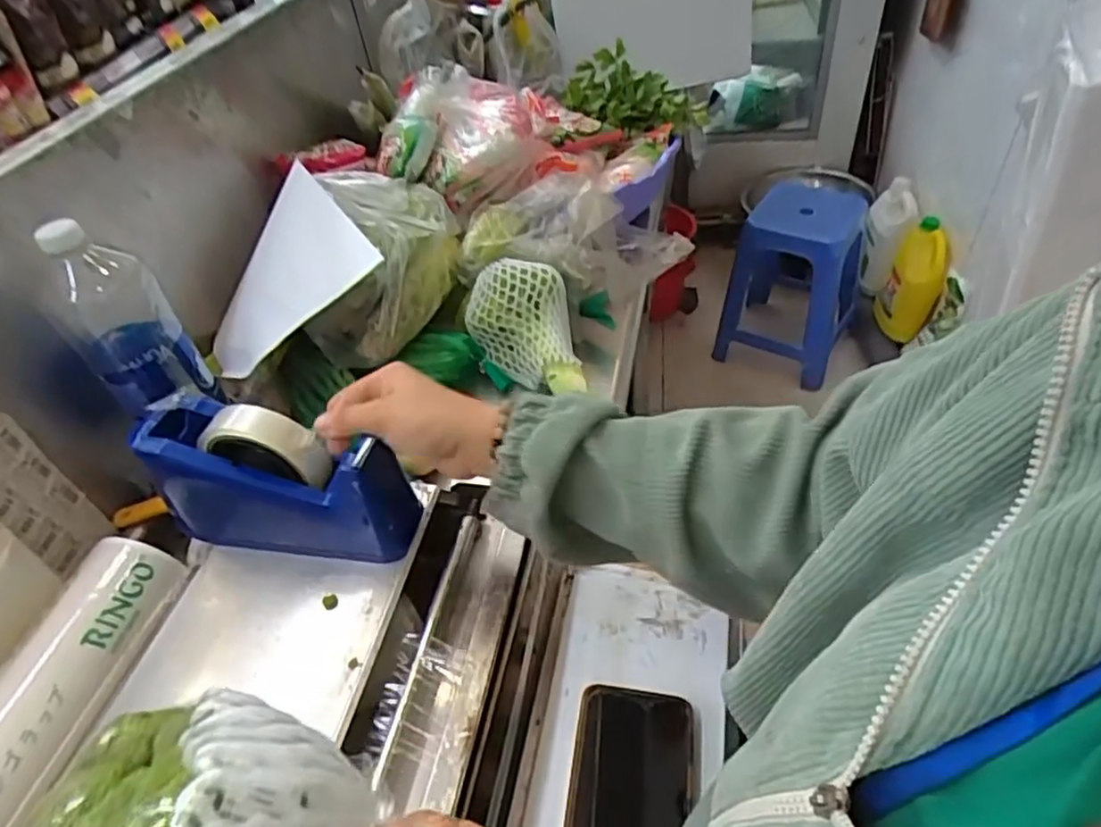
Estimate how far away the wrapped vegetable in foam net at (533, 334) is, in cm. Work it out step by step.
Edges: (525, 260), (526, 388)
Real size ≈ 15.0 cm
Size in the image = sqrt((526 - 525)^2 + (388 - 260)^2) = 128 px
Focal length ≈ 680 px
Distance = focal length * real size / size in the image = 680 * 15.0 / 128 = 79.7 cm
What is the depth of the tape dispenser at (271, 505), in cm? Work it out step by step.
Edges: (130, 445), (420, 520)
Real size ≈ 23.6 cm
Size in the image = sqrt((420 - 130)^2 + (520 - 445)^2) = 300 px
Distance = focal length * real size / size in the image = 680 * 23.6 / 300 = 53.5 cm
